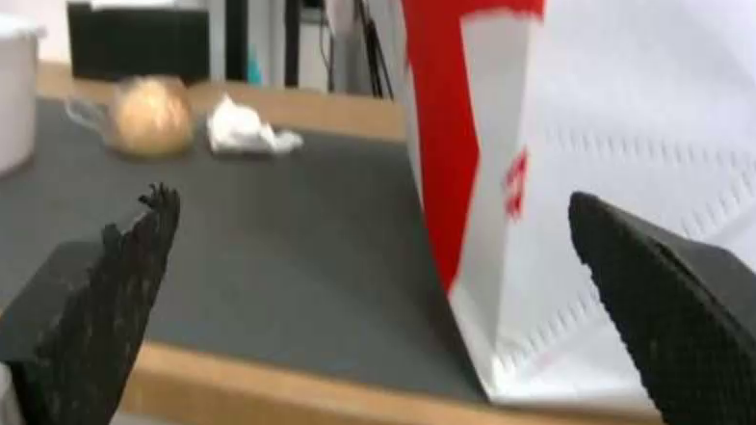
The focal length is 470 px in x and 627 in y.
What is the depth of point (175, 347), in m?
0.24
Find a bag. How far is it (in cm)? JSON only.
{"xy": [601, 13], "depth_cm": 18.4}
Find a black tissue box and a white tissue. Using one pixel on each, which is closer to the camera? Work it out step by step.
Black tissue box: at (116, 42), depth: about 76.7 cm
White tissue: at (238, 129), depth: about 48.5 cm
Compare the depths: 48.5 < 76.7
Closer: white tissue
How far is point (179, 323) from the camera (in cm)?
25.7
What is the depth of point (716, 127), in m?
0.18
